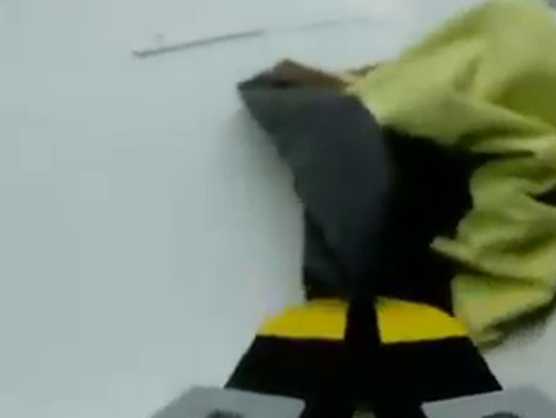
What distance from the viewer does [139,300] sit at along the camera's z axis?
0.463 ft

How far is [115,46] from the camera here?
322 mm

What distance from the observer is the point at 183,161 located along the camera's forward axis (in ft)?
0.661

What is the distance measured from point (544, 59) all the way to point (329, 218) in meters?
0.099

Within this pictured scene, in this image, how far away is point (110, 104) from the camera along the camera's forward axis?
244 millimetres

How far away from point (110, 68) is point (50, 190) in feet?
0.494

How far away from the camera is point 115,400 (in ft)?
0.366

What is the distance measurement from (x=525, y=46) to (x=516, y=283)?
0.090m

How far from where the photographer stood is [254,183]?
0.620ft

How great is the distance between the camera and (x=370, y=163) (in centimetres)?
10.8

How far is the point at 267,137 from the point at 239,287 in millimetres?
99

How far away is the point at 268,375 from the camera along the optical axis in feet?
0.256

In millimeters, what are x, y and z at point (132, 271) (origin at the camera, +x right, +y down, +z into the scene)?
(-60, 27, 151)

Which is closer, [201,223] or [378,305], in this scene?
[378,305]

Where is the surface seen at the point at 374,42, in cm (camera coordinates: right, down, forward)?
(8.8, -15.4, 32.9)

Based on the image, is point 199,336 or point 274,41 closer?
point 199,336

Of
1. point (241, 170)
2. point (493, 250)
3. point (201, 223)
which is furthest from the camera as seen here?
point (241, 170)

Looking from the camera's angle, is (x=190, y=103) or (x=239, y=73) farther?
(x=239, y=73)

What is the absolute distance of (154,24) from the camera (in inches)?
14.31

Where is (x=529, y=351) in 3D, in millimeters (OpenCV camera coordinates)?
(87, 58, 115)

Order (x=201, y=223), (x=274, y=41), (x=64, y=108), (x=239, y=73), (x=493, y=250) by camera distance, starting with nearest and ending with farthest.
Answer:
(x=493, y=250)
(x=201, y=223)
(x=64, y=108)
(x=239, y=73)
(x=274, y=41)

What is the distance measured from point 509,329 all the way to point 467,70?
0.332 ft

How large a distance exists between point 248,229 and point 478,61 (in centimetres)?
11.7
